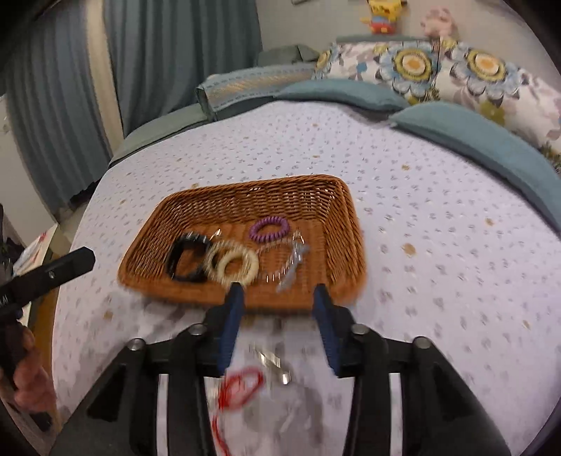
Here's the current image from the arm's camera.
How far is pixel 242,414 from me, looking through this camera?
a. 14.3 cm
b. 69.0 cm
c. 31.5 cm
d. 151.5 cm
a
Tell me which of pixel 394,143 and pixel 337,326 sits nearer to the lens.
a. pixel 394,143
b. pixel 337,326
b
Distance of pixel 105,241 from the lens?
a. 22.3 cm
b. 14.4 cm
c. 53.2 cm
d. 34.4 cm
d
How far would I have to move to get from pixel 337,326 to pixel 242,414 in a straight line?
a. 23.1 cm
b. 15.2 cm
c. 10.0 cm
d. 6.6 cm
b
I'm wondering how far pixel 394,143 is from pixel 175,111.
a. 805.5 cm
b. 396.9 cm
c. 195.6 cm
c
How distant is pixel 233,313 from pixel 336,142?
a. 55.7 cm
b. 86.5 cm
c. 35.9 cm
a
